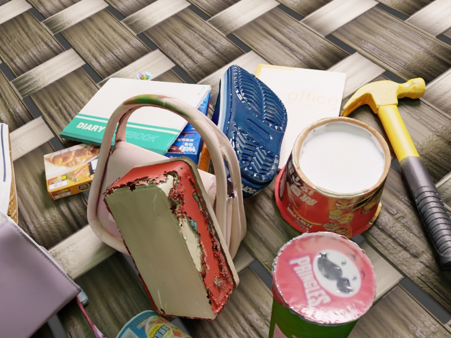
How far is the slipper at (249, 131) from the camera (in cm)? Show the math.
Edge pixels: (229, 67), (274, 176)
Actual size across the view: about 16.6 cm
Apparent size = sqrt((274 - 229)^2 + (176 - 67)^2) = 118 px
Focal length: about 450 px
Depth = focal length * actual size / apparent size = 450 * 16.6 / 118 = 63.3 cm
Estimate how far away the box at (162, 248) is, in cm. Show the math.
Edge pixels: (144, 165), (207, 319)
Actual size across the view: about 17.6 cm
Apparent size = sqrt((207 - 144)^2 + (319 - 165)^2) = 166 px
Depth = focal length * actual size / apparent size = 450 * 17.6 / 166 = 47.7 cm
